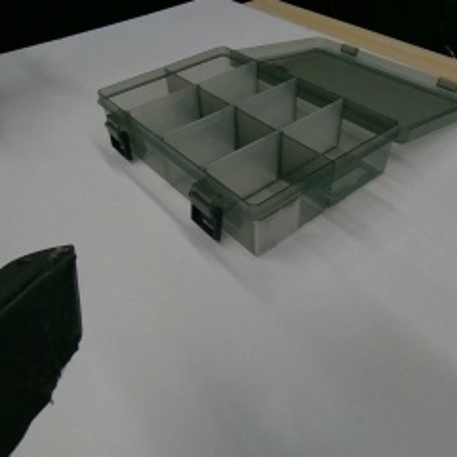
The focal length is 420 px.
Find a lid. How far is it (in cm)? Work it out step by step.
Position in the image: (423, 99)
Opposite edges: (245, 48), (454, 121)
Apparent size = sqrt((454 - 245)^2 + (121 - 48)^2) = 221 px
Actual size ≈ 20.8 cm
Depth = focal length * actual size / apparent size = 420 * 20.8 / 221 = 39.5 cm
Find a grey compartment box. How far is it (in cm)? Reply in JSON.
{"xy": [315, 124], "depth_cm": 29.5}
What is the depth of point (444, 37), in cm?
127.5
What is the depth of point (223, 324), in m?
0.218
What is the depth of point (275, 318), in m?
0.218
